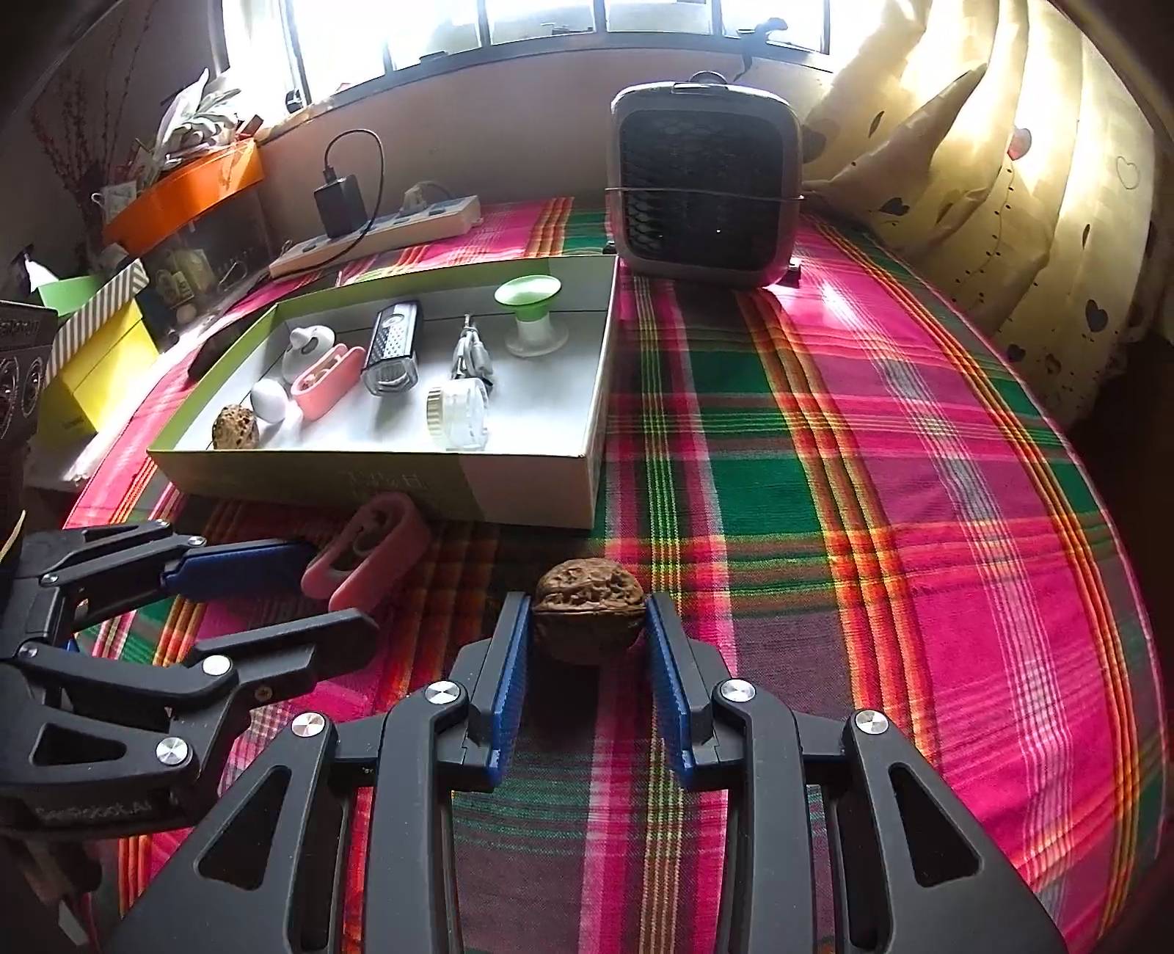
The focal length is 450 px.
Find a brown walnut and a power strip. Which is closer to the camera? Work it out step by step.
Brown walnut: pixel (587, 588), depth ≈ 10.9 cm
Power strip: pixel (382, 227), depth ≈ 37.2 cm
Depths: 10.9 < 37.2
Closer: brown walnut
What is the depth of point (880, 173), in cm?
30.5
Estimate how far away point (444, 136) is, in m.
0.42
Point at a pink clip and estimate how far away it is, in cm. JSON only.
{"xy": [370, 555], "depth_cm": 12.9}
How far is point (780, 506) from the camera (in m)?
0.15
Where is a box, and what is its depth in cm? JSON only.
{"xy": [382, 481], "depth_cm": 13.9}
